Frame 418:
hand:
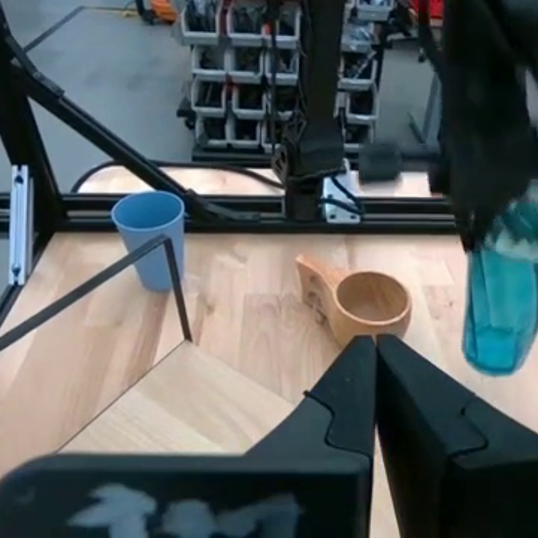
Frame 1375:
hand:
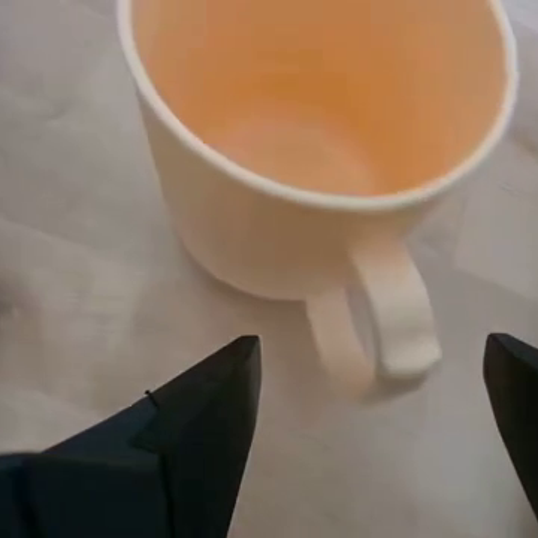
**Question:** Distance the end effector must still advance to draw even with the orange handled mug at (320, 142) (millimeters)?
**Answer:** 93

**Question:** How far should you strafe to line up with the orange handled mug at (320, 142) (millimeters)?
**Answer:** 12 to the left

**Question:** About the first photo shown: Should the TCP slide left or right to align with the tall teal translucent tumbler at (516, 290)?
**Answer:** right

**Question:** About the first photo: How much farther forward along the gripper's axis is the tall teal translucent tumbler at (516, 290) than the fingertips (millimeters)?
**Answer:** 296

